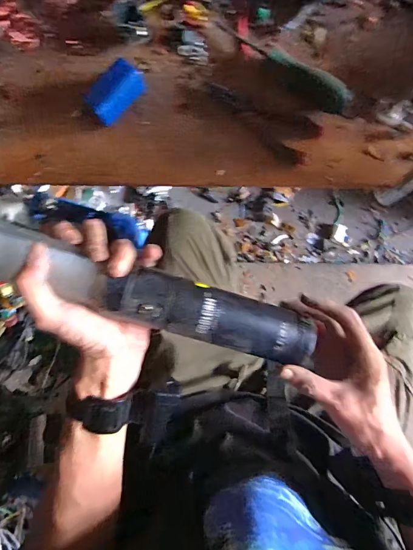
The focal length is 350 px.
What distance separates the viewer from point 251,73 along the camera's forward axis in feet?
1.373

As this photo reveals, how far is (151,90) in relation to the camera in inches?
17.15

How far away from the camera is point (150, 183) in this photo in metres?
0.446

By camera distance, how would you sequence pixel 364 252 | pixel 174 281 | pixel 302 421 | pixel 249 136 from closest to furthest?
pixel 174 281 → pixel 249 136 → pixel 302 421 → pixel 364 252

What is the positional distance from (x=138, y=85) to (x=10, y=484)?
74.1 cm

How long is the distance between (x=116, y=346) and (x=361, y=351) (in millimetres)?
221

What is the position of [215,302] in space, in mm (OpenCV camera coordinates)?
(8, 24, 306)

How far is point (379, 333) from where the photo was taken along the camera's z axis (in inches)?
24.71

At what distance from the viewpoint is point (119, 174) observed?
45.3 cm

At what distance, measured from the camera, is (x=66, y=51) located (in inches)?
17.70

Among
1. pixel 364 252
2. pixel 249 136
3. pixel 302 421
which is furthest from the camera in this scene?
pixel 364 252

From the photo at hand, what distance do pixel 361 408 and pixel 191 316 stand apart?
17.6 centimetres

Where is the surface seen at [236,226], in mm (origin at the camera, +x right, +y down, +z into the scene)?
(99, -161, 1161)

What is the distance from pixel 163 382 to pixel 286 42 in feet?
1.586

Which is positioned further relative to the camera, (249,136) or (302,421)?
(302,421)

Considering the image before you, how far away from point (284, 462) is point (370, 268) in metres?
0.805

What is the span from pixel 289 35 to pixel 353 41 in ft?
0.261

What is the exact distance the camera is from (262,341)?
0.314 metres

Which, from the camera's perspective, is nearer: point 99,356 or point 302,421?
point 99,356

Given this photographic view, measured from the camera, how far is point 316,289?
3.601 feet

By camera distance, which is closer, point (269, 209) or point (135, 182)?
point (135, 182)

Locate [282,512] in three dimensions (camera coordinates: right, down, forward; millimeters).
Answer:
(69, 216, 321)

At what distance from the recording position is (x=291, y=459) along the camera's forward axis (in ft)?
1.497
